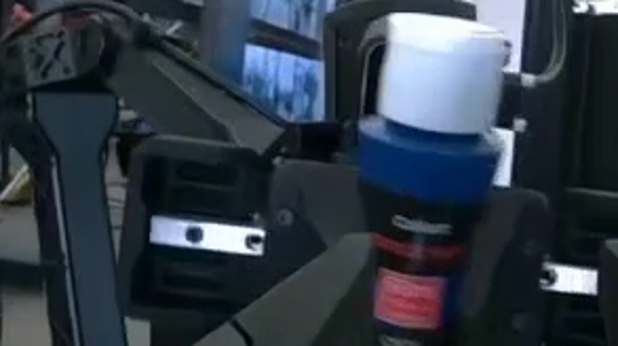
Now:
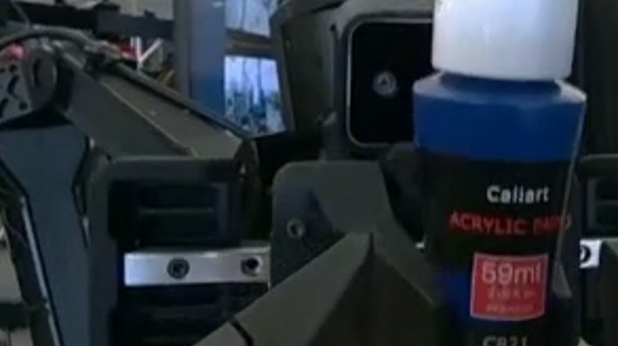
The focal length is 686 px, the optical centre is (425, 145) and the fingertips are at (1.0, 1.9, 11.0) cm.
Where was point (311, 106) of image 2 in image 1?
[348, 104]
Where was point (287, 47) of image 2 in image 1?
[340, 46]
